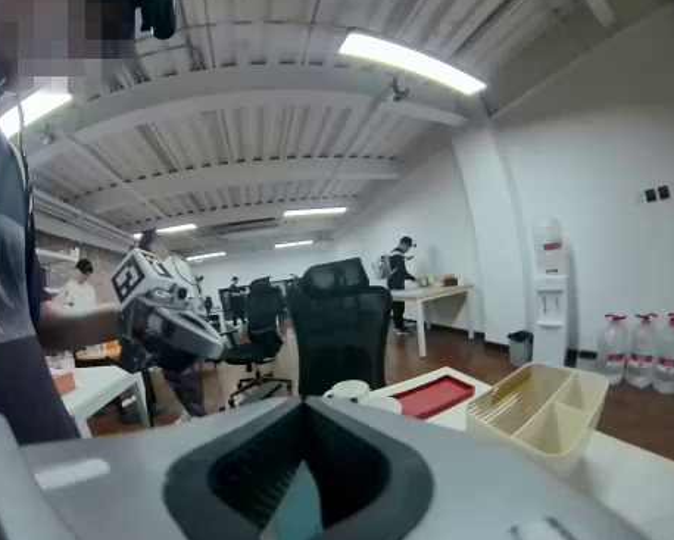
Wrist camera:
**As seen in the photo, which lies farther from the camera: point (323, 169) or point (227, 141)?**
Point (323, 169).

**What's the distance to point (477, 230) from the camera position (meters)?**
Around 2.47m.

**depth from camera for point (461, 303)
Measure in meters.**
Around 3.04m.

**Give the depth of point (184, 190) relative to the camera. Measure in meters.**
Around 2.69m.

**Camera-to-point (398, 211) range (meters)?**
Around 4.06m.

